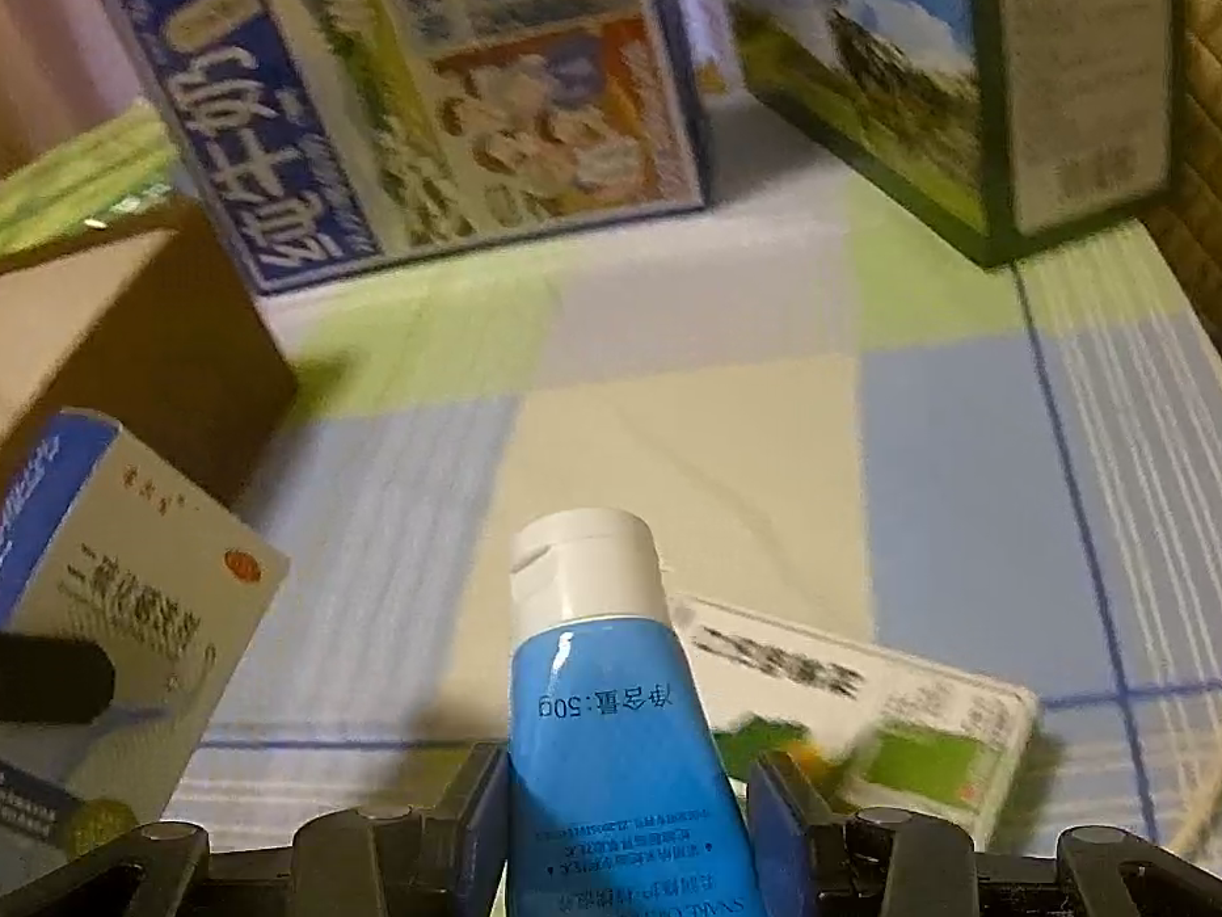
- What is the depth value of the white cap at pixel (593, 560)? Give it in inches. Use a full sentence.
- Seen from the camera, the white cap at pixel (593, 560) lies at a depth of 6.0 in.
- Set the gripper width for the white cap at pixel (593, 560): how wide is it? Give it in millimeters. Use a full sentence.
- The width of the white cap at pixel (593, 560) is 24 mm.
